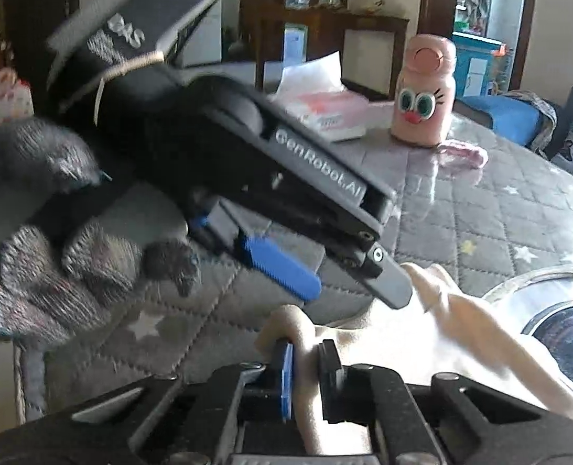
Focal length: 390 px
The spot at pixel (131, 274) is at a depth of 136 millimetres.
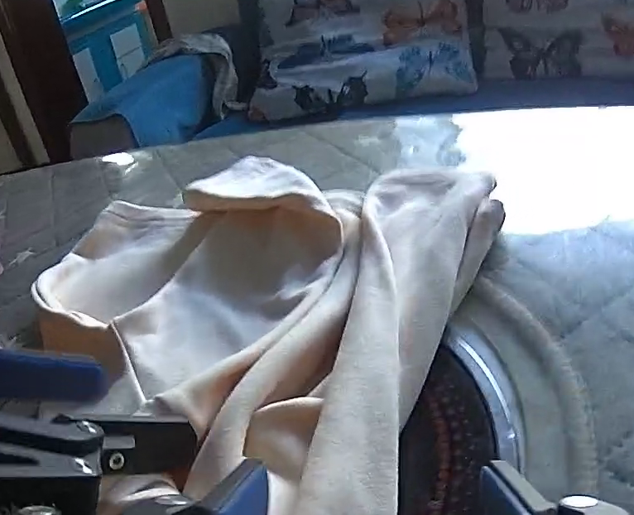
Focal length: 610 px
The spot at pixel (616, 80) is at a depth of 1383 millimetres.
